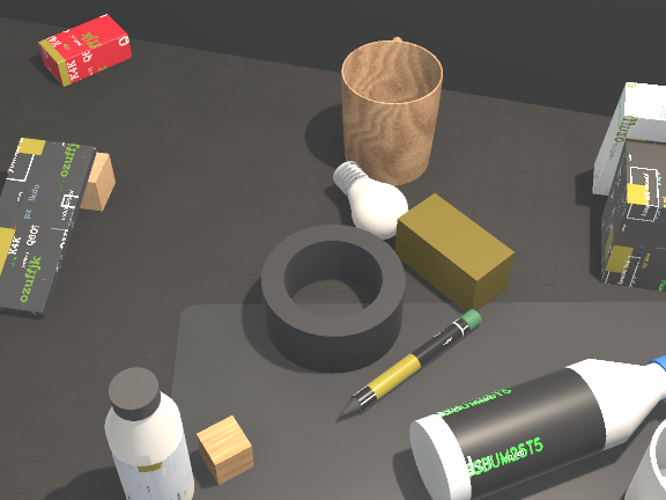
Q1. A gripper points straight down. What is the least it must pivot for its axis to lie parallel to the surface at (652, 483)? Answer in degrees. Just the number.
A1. 1

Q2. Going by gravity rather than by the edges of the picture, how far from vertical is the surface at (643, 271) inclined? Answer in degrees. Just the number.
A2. 0

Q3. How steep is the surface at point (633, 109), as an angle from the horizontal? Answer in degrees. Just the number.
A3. 17

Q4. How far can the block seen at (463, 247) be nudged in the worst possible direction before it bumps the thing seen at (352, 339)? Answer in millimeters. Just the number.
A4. 27

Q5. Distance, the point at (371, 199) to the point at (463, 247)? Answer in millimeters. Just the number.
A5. 88

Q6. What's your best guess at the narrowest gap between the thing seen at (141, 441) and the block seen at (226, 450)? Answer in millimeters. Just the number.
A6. 12

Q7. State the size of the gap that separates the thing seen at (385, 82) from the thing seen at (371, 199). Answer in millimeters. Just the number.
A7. 8

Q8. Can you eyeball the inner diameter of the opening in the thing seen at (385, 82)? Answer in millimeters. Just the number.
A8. 84

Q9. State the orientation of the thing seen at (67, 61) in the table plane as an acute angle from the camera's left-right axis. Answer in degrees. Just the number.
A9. 37

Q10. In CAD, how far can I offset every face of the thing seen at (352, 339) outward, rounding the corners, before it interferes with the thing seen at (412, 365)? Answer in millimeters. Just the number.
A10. 15

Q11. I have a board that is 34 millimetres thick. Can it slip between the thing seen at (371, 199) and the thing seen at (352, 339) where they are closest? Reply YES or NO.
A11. NO

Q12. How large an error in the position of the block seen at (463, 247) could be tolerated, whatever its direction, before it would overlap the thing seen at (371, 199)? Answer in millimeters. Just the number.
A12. 5

